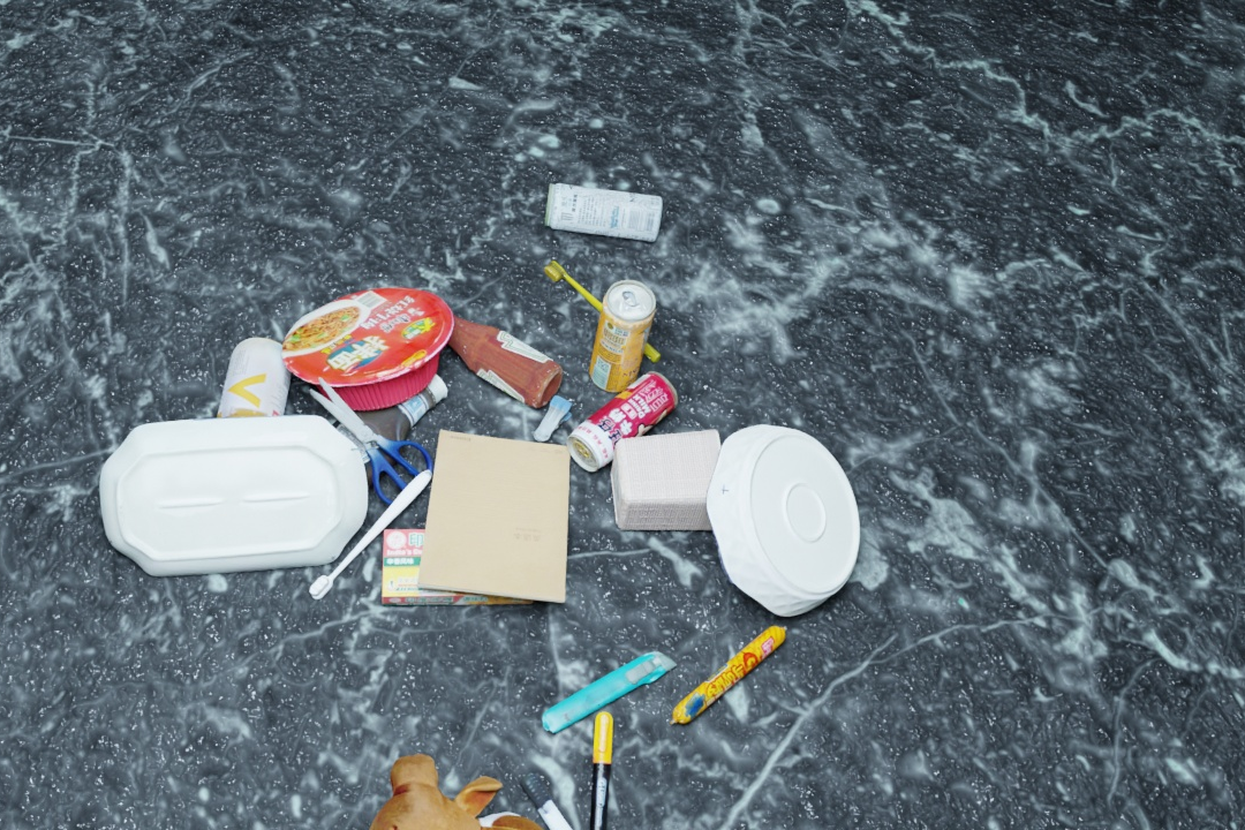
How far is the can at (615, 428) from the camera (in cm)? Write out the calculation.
Edge pixels: (575, 461), (669, 382)
Real size across the view ≈ 13.9 cm
Apparent size = sqrt((669 - 575)^2 + (461 - 382)^2) = 123 px
Focal length ≈ 1060 px
Depth = focal length * real size / apparent size = 1060 * 13.9 / 123 = 119.8 cm
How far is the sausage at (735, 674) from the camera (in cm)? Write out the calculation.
Edge pixels: (672, 723), (784, 627)
Real size across the view ≈ 15.0 cm
Apparent size = sqrt((784 - 672)^2 + (723 - 627)^2) = 148 px
Depth = focal length * real size / apparent size = 1060 * 15.0 / 148 = 107.4 cm
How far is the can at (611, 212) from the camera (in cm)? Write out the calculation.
Edge pixels: (546, 204), (660, 220)
Real size across the view ≈ 14.8 cm
Apparent size = sqrt((660 - 546)^2 + (220 - 204)^2) = 115 px
Depth = focal length * real size / apparent size = 1060 * 14.8 / 115 = 136.4 cm
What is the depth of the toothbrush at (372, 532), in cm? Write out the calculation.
Edge pixels: (431, 471), (311, 596)
Real size across the view ≈ 18.2 cm
Apparent size = sqrt((431 - 311)^2 + (596 - 471)^2) = 173 px
Depth = focal length * real size / apparent size = 1060 * 18.2 / 173 = 111.5 cm
